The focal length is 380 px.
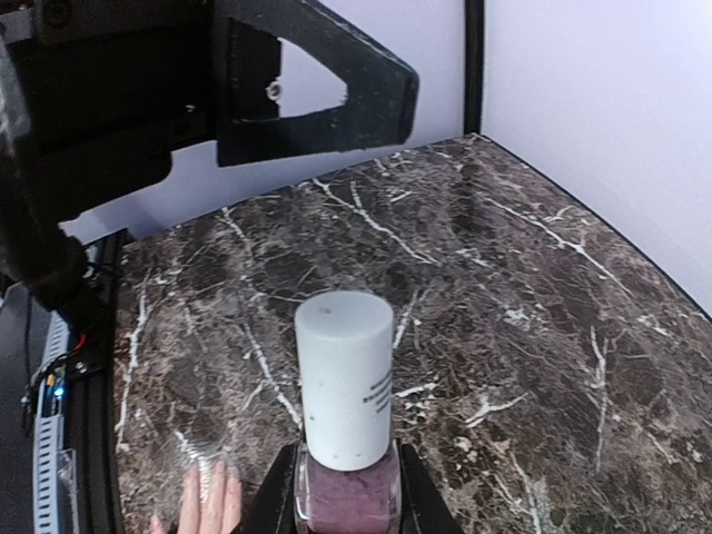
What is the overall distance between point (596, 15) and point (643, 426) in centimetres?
53.0

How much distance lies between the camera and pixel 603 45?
0.39 m

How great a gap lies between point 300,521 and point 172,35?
122 millimetres

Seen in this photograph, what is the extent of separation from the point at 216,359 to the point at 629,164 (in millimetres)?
614

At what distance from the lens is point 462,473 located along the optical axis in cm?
28.5

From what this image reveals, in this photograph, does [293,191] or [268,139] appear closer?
[268,139]

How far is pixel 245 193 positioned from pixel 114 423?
0.46 meters

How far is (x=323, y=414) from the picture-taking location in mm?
59

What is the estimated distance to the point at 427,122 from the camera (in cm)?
73.4

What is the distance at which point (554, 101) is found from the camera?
1.745 ft

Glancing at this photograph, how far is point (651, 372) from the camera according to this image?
311mm

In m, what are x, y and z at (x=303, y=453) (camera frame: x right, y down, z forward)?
(-0.009, 0.037, 0.071)

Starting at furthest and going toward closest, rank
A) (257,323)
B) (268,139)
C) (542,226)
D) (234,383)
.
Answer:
(542,226), (257,323), (234,383), (268,139)

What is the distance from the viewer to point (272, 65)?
0.10 metres

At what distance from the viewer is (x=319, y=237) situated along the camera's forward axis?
0.53 m

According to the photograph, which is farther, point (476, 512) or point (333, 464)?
point (476, 512)

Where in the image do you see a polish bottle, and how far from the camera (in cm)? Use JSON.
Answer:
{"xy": [345, 484], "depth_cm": 6.3}

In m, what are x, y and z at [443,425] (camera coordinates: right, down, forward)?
(0.089, 0.143, 0.320)
